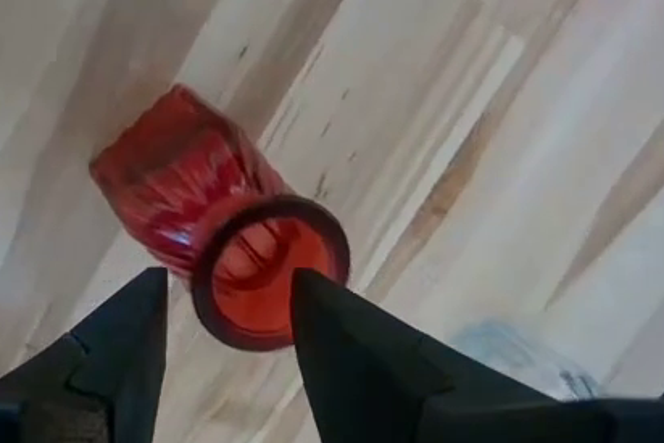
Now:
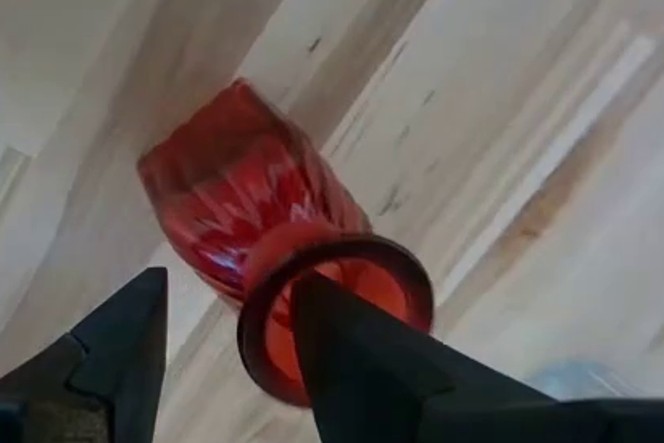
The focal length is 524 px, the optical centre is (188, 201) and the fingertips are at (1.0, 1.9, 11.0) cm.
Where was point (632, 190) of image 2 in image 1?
[519, 170]
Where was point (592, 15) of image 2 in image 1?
[474, 19]
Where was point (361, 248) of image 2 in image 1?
[289, 209]
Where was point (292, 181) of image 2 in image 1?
[230, 166]
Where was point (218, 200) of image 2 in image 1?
[167, 186]
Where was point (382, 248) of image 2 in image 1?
[305, 208]
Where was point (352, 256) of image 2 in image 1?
[281, 217]
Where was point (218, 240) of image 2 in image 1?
[169, 219]
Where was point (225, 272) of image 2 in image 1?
[175, 246]
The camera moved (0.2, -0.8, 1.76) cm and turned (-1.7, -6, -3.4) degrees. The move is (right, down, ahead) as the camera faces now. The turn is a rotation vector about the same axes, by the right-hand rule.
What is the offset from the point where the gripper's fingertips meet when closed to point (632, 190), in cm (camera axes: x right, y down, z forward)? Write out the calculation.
Match in image 1: (519, 170)
Lens distortion: small
Without the rotation = (519, 170) rotated by (1.7, 6, 3.4) degrees = (604, 174)
Shift in x = 604 - 632 = -28 px
Pixels from centre = 604 - 188 = 416 px
Depth = (focal length * move right - pixels from centre * move ahead) / shift = (524 * 0.2 - 416 * 1.76) / (-28) = (104.8 - 732.16) / (-28) = -627.36 / (-28) = 22.4 cm
Right of the camera ≈ 19.3 cm
Down from the camera ≈ -0.5 cm
From the fingertips = (right, down, depth) - fingertips = (19.3, -0.5, 22.4) - (1.0, 1.9, 11.0) = (18.3, -2.4, 11.4) cm
If I closed now, would that point be between the fingertips? no
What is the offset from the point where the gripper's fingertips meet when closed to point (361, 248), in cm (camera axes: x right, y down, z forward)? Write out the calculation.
Match in image 1: (289, 209)
Lens distortion: small
Without the rotation = (289, 209) rotated by (1.7, 6, 3.4) degrees = (347, 201)
Shift in y = 201 - 248 = -47 px
Pixels from centre = 201 - 201 = 0 px
Depth = (focal length * move down - pixels from centre * move ahead) / shift = (524 * (-0.8) - 0 * 1.76) / (-47) = (-419.2 - 0) / (-47) = -419.2 / (-47) = 8.9 cm
Right of the camera = (x - centre x) * depth / focal length = (361 - 188) * 8.9 / 524 = 2.9 cm
Down from the camera = (y - centre y) * depth / focal length = (248 - 201) * 8.9 / 524 = 0.8 cm
From the fingertips = (right, down, depth) - fingertips = (2.9, 0.8, 8.9) - (1.0, 1.9, 11.0) = (1.9, -1.1, -2.1) cm
If I closed now, would that point be between the fingertips? maybe
